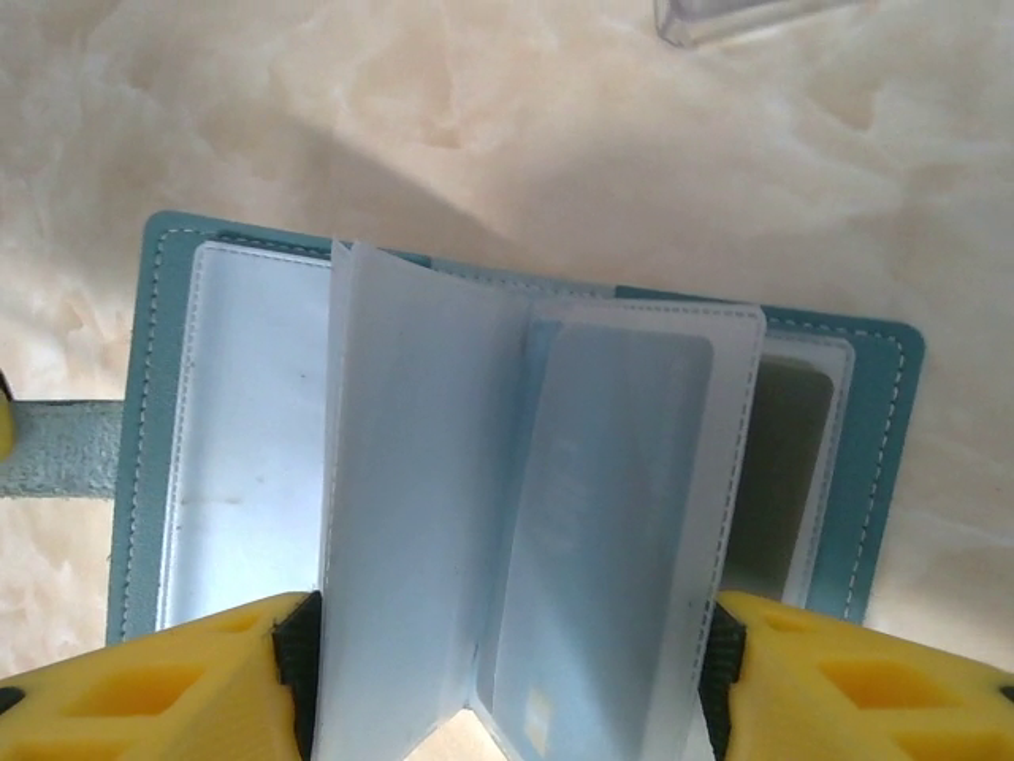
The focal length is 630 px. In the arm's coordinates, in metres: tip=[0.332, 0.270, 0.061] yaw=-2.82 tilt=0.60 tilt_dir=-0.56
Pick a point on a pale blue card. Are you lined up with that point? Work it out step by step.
Pale blue card: pixel (610, 523)
Going straight down, the gripper lands at: (543, 594)
Offset right in the picture ≈ 0.013 m
Offset up in the picture ≈ 0.014 m
Picture right, in the arm's axes = (cos(yaw), sin(yaw)) = (cos(-2.82), sin(-2.82)) = (-0.949, -0.316)
Picture up, in the arm's axes = (-sin(yaw), cos(yaw)) = (0.316, -0.949)
Move = offset right × picture right + offset up × picture up = 0.013 × (-0.949, -0.316) + 0.014 × (0.316, -0.949) = (-0.008, -0.017) m
Target = tip + move = (0.332, 0.270) + (-0.008, -0.017) = (0.324, 0.253) m
Distance to move = √((-0.008)² + (-0.017)²) = 0.019 m
Lined up (within 0.02 m)? 0.019 < 0.02, so yes
